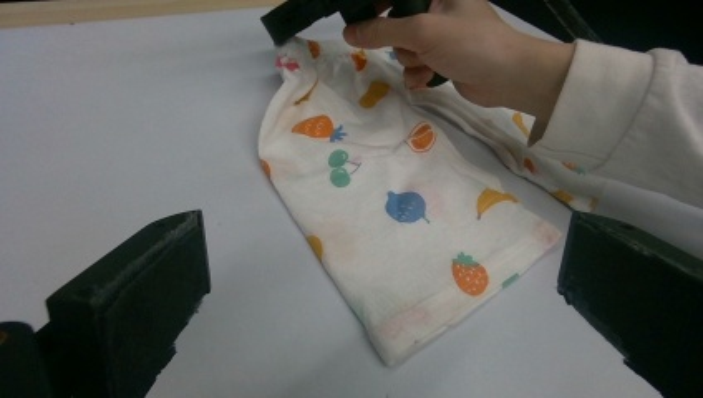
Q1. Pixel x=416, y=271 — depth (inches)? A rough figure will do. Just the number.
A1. 8

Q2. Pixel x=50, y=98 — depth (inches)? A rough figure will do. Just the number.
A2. 10

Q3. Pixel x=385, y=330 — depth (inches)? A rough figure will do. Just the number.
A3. 7

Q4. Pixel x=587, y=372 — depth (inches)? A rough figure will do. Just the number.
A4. 8

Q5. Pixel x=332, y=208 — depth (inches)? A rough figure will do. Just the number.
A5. 9

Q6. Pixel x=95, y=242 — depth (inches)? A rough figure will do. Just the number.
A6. 7

